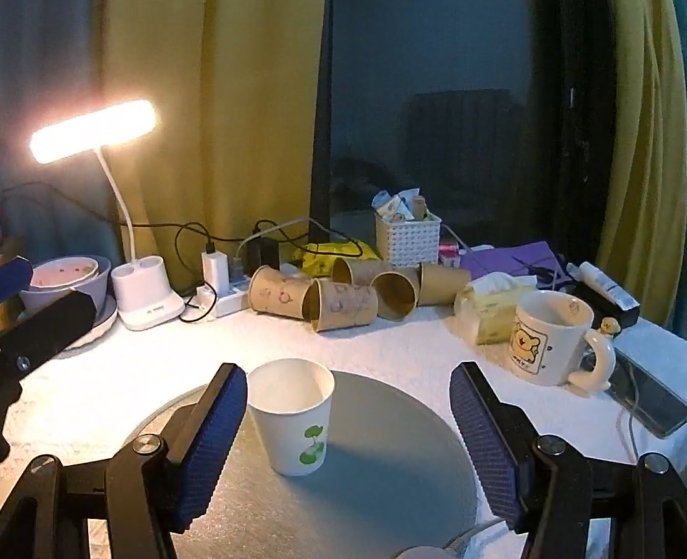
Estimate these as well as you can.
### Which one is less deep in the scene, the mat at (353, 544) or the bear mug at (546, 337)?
The mat

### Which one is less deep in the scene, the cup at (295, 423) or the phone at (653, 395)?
The cup

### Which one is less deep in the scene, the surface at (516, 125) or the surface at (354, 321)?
The surface at (354, 321)

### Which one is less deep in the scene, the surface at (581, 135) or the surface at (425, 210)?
The surface at (425, 210)

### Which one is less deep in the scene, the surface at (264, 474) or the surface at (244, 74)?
The surface at (264, 474)

